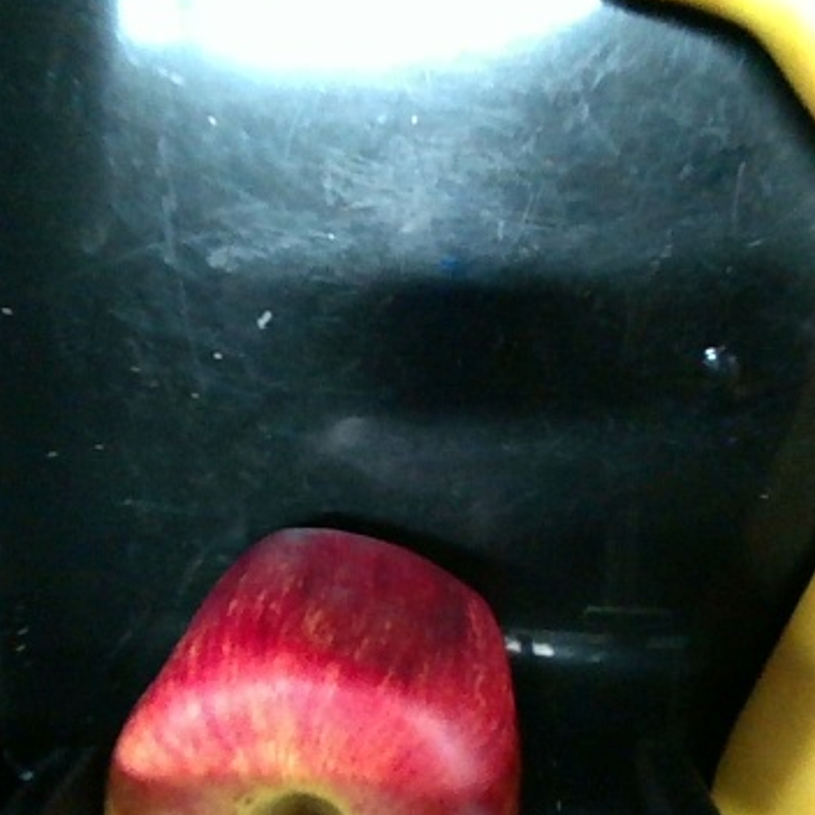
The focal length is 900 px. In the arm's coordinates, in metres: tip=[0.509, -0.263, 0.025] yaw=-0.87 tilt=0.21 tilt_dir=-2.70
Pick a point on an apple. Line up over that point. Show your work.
Apple: at (318, 760)
Where the gripper would land: (374, 763)
Error right in the picture ≈ -0.004 m
Error up in the picture ≈ 0.024 m
Picture right, in the arm's axes = (cos(yaw), sin(yaw)) = (cos(-0.87), sin(-0.87)) = (0.645, -0.764)
Picture up, in the arm's axes = (-sin(yaw), cos(yaw)) = (0.764, 0.645)
Move = error right · picture right + error up · picture up = -0.004 · (0.645, -0.764) + 0.024 · (0.764, 0.645) = (0.016, 0.019) m
Goal = tip + move = (0.509, -0.263) + (0.016, 0.019) = (0.525, -0.244) m
Length of the move = √(0.016² + 0.019²) = 0.025 m
Lined up before moving (within 0.02 m)? 0.025 ≥ 0.02, so no
